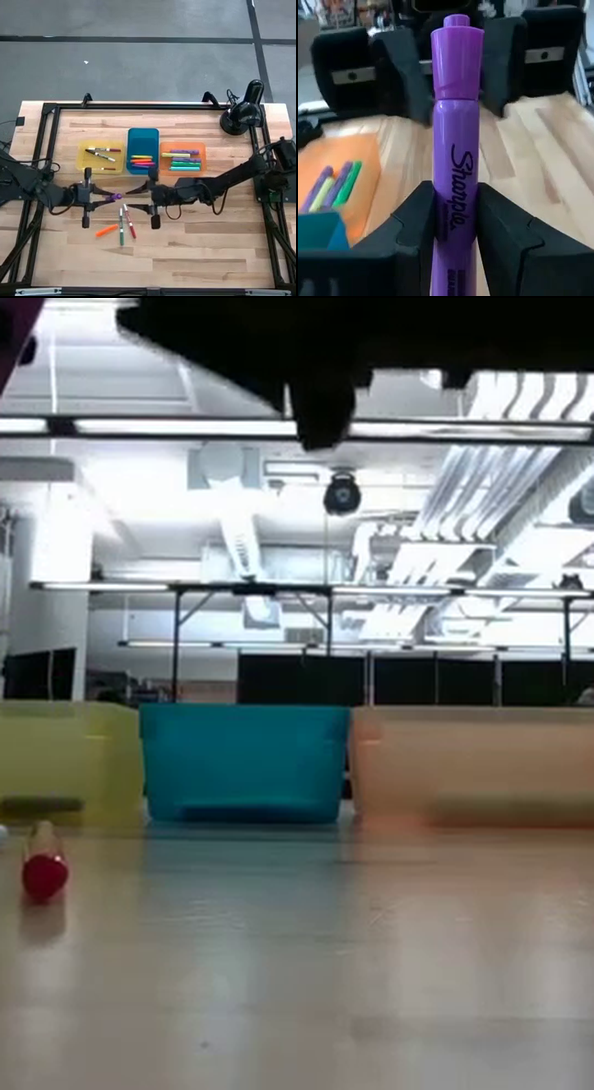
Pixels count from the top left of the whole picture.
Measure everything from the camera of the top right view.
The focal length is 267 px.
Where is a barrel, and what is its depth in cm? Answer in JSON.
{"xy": [454, 215], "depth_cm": 8.9}
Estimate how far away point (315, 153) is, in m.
0.476
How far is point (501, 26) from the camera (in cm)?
16.6
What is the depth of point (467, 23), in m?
0.087
